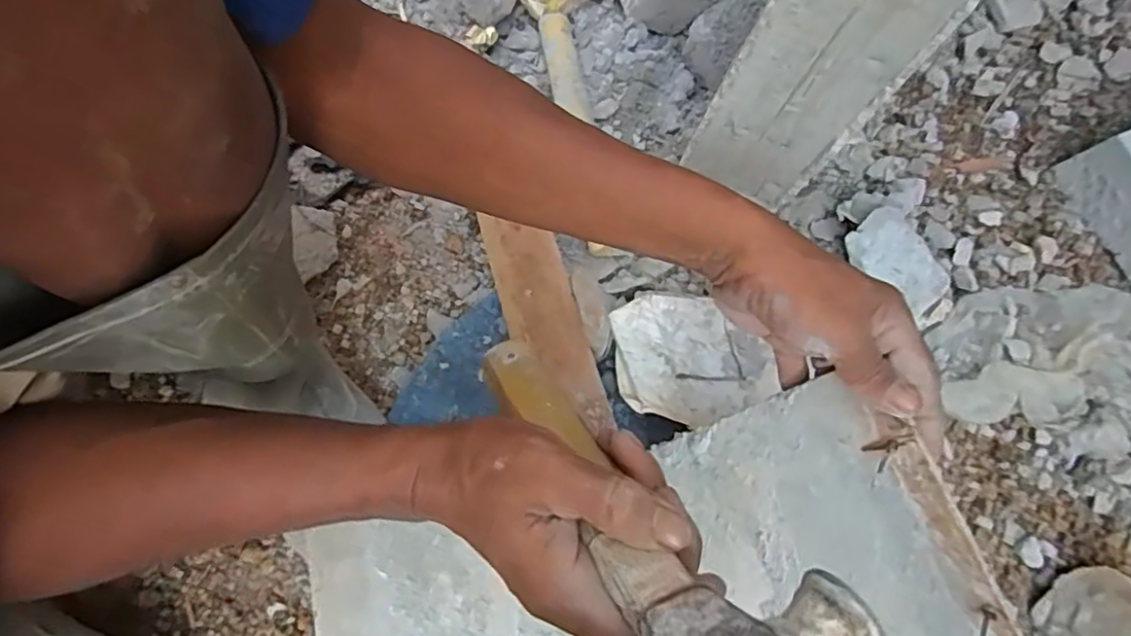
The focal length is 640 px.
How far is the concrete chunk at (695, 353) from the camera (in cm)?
56.8
